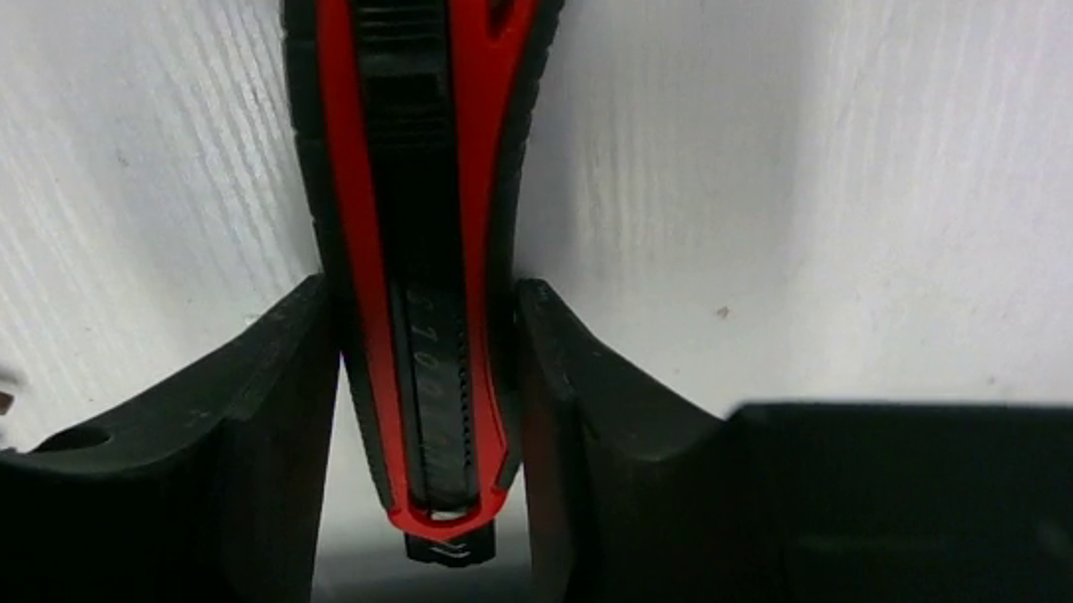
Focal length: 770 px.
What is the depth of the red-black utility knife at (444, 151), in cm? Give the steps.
Physical size ≈ 3.5 cm
Opposite edges: (297, 151), (524, 151)
Size in pixels = 524 − 297 = 227 px
Depth = focal length × physical size / size in pixels = 770 × 3.5 / 227 = 11.9 cm
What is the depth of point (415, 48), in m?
0.110
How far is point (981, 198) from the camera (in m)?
0.144
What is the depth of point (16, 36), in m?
0.123
